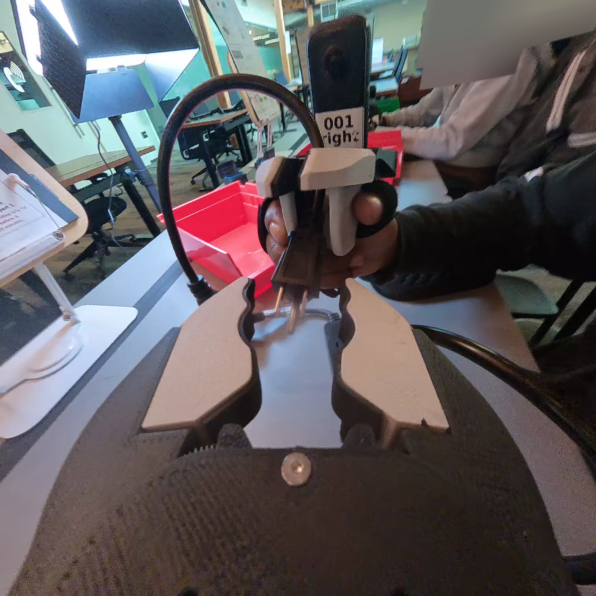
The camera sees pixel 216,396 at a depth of 68 mm.
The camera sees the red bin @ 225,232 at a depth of 635 mm.
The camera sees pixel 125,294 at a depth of 509 mm.
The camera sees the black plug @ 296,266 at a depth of 129 mm.
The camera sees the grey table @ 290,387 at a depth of 301 mm.
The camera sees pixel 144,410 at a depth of 64 mm.
